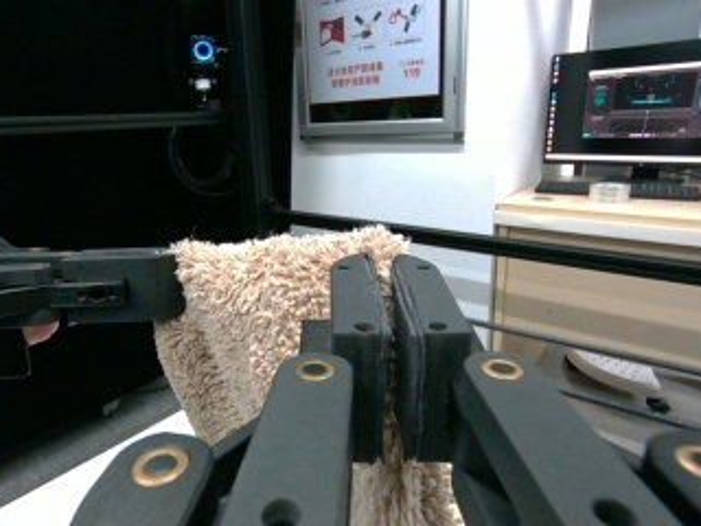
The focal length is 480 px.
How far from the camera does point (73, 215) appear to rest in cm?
127.3

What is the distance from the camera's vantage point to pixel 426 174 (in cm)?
148.8

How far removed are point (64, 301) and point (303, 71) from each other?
1646 millimetres

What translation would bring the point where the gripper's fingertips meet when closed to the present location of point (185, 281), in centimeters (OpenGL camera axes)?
(-6.6, 0.2, -5.7)

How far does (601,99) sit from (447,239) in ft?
2.644

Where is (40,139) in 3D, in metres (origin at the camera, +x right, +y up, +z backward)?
(-0.787, 0.314, -1.177)

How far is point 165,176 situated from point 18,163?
0.392 metres

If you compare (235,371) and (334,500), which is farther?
(235,371)

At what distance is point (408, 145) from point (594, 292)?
68.7 centimetres

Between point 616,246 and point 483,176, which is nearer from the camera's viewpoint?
point 616,246

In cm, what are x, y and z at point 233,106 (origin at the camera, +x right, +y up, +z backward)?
(-36.7, 49.0, -147.4)

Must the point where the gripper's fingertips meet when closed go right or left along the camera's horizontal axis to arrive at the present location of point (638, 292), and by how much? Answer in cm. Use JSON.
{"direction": "right", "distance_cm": 74.2}

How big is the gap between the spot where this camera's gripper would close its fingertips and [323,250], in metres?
0.037

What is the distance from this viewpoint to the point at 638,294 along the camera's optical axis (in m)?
1.249

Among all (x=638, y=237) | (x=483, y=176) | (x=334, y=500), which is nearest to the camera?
(x=334, y=500)

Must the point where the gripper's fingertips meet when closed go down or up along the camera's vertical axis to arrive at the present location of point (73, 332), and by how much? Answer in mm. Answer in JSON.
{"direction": "down", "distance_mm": 206}

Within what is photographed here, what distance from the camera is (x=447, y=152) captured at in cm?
142.4

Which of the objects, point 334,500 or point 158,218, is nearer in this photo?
point 334,500

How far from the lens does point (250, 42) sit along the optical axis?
140.8cm

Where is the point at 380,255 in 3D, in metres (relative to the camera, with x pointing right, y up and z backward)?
(0.008, 0.002, -0.128)

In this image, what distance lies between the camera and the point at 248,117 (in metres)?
1.459

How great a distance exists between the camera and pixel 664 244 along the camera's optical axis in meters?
1.140

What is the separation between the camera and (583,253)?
98.3 cm

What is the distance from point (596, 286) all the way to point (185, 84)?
133.0cm

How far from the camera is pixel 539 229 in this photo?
51.74 inches

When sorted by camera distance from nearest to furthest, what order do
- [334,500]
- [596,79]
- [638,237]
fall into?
[334,500], [638,237], [596,79]

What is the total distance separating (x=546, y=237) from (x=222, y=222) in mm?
1037
